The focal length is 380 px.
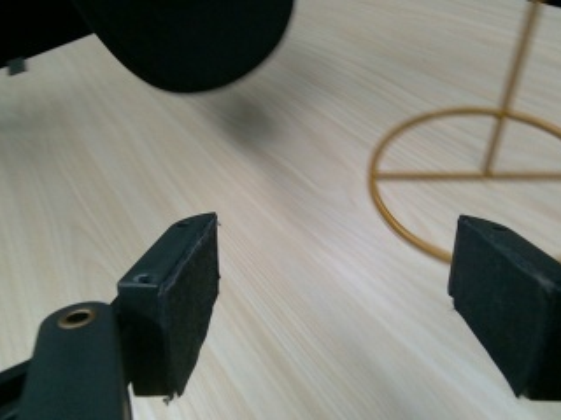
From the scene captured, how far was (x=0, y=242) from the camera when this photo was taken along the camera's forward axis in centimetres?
29.2

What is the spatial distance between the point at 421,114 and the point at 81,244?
0.28 meters

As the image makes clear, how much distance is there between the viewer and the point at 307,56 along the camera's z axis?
40.4 centimetres

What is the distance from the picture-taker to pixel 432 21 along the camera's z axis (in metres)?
0.41

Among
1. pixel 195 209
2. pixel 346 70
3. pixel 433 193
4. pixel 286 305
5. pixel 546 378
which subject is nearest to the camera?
pixel 546 378

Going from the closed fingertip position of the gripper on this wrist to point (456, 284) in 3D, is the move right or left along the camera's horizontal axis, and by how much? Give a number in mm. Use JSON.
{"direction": "right", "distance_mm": 33}

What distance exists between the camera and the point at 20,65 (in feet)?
1.64

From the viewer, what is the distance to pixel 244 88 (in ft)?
1.26

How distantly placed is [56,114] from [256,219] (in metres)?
0.28

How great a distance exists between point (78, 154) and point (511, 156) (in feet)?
1.19

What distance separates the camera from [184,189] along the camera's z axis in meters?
0.30

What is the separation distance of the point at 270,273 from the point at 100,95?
312 mm

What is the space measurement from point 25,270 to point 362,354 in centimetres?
23.5

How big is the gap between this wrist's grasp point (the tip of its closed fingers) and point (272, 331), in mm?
117

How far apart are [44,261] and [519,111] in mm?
376

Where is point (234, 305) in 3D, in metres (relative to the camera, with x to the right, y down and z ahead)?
(-0.027, 0.057, 0.226)

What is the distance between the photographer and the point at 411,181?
266mm

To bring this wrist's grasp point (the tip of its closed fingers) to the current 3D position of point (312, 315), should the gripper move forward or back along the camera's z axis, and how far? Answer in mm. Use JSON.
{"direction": "forward", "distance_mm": 102}

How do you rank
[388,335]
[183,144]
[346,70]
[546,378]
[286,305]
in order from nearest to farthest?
[546,378] < [388,335] < [286,305] < [183,144] < [346,70]

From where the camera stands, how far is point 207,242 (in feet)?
0.30

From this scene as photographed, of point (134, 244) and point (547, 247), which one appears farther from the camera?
point (134, 244)

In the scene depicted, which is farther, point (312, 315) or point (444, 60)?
point (444, 60)

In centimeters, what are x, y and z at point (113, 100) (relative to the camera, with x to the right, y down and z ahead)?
(-17.6, -11.6, 40.9)

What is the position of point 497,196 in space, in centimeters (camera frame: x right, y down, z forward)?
(14.3, -0.9, 24.5)

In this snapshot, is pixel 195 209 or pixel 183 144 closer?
pixel 195 209

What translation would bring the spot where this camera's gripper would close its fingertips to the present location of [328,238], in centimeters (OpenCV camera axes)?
(1.8, 1.0, 13.4)

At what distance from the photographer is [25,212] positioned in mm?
310
